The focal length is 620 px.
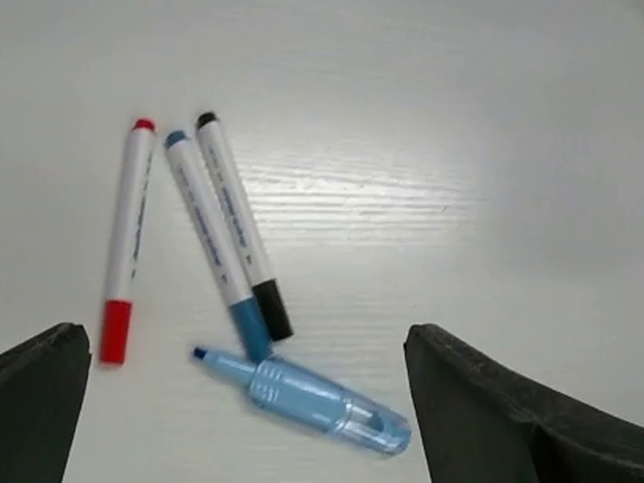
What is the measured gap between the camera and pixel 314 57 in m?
0.35

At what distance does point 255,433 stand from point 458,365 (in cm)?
20.7

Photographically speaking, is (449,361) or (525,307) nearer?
(449,361)

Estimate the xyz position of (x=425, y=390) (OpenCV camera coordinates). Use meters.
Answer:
(0.022, 0.033, 0.135)

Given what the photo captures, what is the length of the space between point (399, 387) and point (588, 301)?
13.1cm

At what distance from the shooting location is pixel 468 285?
1.151 feet

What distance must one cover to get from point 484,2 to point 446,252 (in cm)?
16.1

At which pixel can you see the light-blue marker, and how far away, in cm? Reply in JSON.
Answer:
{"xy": [314, 405], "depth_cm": 29.9}

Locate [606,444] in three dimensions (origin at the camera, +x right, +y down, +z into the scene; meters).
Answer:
(0.035, 0.025, 0.077)

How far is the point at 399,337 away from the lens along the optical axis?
33.2cm

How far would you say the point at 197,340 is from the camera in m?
0.30

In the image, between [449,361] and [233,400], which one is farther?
[233,400]

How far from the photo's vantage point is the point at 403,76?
364mm

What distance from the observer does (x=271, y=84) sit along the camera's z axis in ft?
1.11

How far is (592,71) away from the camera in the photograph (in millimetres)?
407

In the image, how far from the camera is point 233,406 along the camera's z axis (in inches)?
11.73

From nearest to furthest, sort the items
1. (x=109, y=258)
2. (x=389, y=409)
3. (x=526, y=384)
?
1. (x=526, y=384)
2. (x=109, y=258)
3. (x=389, y=409)

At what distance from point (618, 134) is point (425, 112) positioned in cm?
13.1
